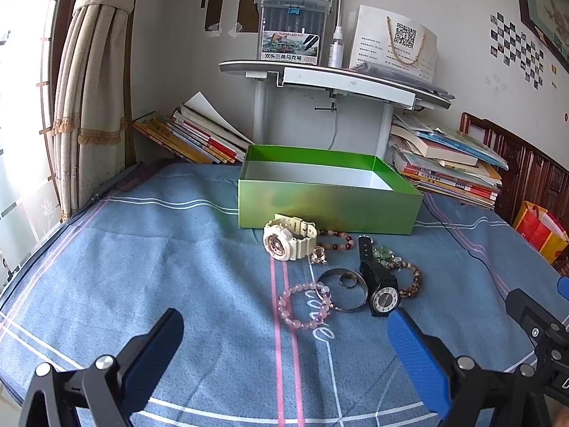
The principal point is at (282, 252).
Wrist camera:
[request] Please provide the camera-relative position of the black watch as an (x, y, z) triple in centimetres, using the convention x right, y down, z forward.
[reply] (9.8, 6.0, 23.2)
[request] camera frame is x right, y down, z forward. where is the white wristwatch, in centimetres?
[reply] (0.6, -0.1, 28.0)
